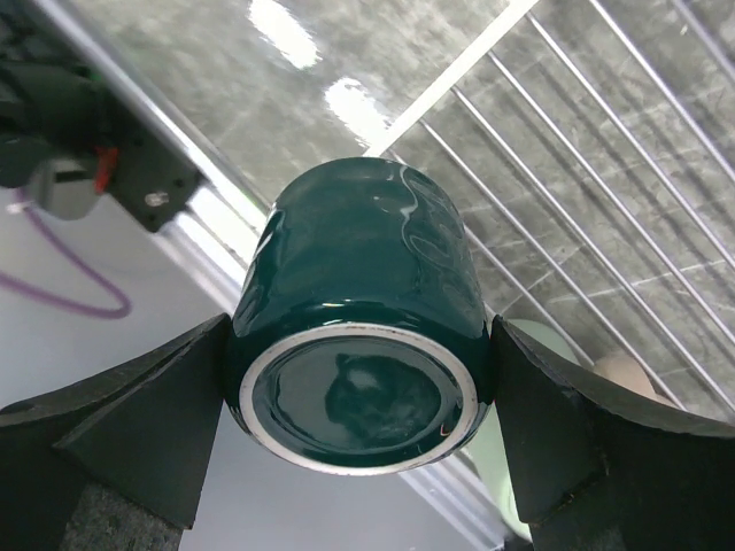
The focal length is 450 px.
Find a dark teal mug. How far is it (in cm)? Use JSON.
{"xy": [360, 333], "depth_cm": 11.5}
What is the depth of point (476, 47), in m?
0.20
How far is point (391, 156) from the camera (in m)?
0.30
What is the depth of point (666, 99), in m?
0.25
